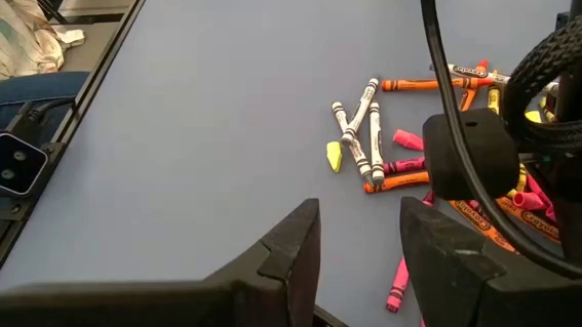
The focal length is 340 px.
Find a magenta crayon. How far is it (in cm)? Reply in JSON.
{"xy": [409, 164], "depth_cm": 26.2}
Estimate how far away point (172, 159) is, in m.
0.308
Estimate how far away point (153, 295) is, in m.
0.035
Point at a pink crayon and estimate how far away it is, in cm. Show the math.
Pixel: (528, 200)
Edges: (513, 200), (542, 200)
Span in the image = 542 - 513 = 29 px
Physical span ≈ 1.9 cm
Depth = focal length × physical span / span in the image = 340 × 1.9 / 29 = 22.3 cm
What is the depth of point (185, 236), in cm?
26.8
